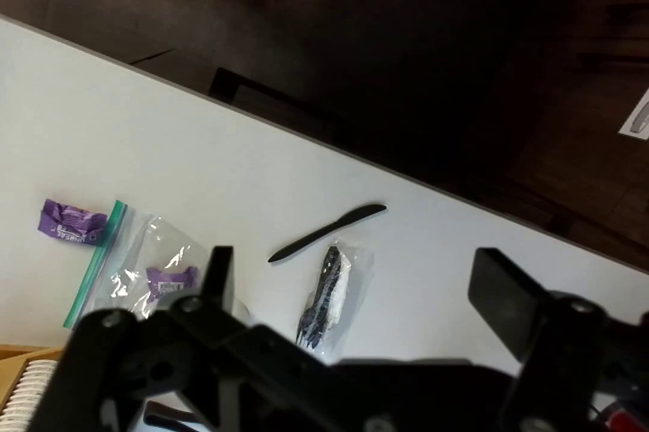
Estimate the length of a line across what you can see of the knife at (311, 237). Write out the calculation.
Real span ≈ 15.4 cm
Edge pixels: (270, 257), (380, 204)
Span in pixels = sqrt((380 - 270)^2 + (257 - 204)^2) = 122 px
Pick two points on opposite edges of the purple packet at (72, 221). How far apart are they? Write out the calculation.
Real span ≈ 4.1 cm
Edge pixels: (67, 240), (76, 207)
Span in pixels = sqrt((76 - 67)^2 + (240 - 207)^2) = 34 px
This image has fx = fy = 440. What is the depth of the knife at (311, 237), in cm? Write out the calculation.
Depth = focal length * real span / span in pixels = 440 * 15.4 / 122 = 55.5 cm
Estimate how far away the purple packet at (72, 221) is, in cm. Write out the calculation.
Depth = focal length * real span / span in pixels = 440 * 4.1 / 34 = 53.1 cm
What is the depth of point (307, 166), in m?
0.52
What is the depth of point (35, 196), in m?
0.51
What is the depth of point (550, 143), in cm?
110.8
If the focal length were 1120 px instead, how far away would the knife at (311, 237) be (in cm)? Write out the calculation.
Depth = focal length * real span / span in pixels = 1120 * 15.4 / 122 = 141.4 cm
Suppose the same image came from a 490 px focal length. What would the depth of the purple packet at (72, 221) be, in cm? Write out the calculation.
Depth = focal length * real span / span in pixels = 490 * 4.1 / 34 = 59.1 cm
